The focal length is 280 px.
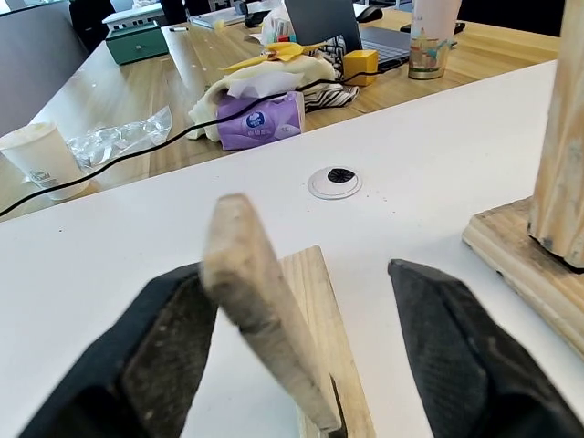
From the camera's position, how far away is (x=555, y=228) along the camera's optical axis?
0.159 meters

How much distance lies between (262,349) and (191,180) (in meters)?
0.323

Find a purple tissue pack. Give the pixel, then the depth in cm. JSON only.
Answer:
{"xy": [260, 121], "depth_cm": 38.5}

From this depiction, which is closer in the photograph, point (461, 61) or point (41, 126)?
point (41, 126)

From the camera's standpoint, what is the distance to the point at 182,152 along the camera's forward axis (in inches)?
16.55

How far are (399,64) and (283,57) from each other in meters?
0.276

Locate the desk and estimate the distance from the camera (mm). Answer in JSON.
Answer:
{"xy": [101, 91], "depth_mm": 691}

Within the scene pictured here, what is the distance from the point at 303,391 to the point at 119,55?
113.6cm

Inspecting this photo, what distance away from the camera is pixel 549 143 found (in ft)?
0.465

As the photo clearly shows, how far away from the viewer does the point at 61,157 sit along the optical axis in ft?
1.177

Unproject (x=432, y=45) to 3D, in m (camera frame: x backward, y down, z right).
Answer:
(-0.460, -0.325, 0.219)

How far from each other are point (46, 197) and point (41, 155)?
63mm

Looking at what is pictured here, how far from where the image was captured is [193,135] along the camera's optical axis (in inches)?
17.57

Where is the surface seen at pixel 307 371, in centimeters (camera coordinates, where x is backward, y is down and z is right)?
(-8.0, 3.8, 0.2)

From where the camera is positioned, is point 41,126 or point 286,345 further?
point 41,126

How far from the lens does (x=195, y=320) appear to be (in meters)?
0.073

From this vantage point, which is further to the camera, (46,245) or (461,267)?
(46,245)

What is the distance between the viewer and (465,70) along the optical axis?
1.622 ft

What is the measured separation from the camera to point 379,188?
0.935 ft

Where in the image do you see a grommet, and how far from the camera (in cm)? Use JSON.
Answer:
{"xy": [335, 182], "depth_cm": 30.1}
